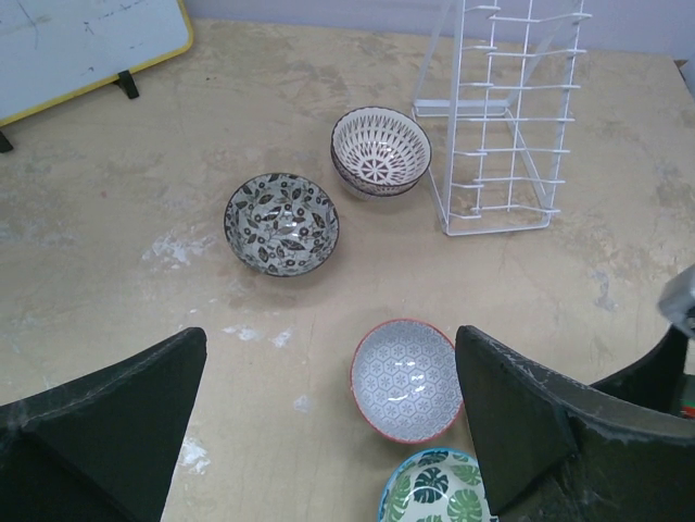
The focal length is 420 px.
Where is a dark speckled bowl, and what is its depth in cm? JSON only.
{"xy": [280, 218], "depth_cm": 48.2}
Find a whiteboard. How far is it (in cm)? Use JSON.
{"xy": [63, 48], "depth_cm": 44.7}
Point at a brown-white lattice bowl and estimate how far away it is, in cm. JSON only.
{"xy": [380, 147], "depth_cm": 52.2}
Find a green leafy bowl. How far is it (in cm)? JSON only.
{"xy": [436, 486], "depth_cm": 41.9}
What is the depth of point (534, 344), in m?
0.513
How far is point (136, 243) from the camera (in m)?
0.449
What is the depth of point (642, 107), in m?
0.719
